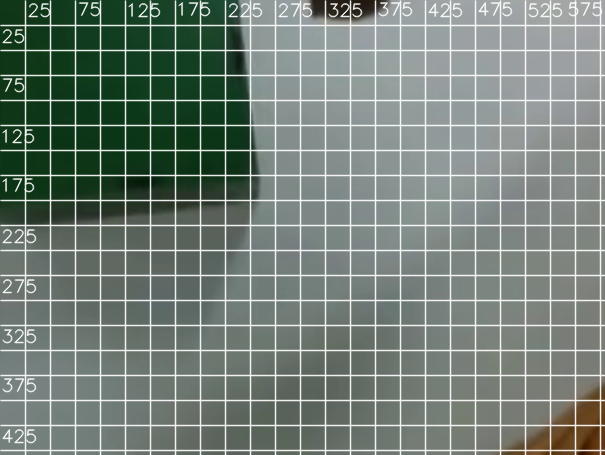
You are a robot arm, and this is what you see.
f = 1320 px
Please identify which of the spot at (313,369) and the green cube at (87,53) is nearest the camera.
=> The green cube at (87,53) is the nearer one.
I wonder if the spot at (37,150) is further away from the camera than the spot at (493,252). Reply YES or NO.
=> NO.
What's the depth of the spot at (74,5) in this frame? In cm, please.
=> 20.8 centimetres.
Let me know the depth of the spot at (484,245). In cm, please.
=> Estimated at 25.7 centimetres.
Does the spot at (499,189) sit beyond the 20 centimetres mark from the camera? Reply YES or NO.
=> YES.
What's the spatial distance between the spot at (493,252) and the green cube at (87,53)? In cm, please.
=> Around 9.2 centimetres.
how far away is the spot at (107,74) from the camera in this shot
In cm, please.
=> About 20.8 centimetres from the camera.
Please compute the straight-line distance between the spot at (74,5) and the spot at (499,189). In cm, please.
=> The distance is about 9.3 centimetres.
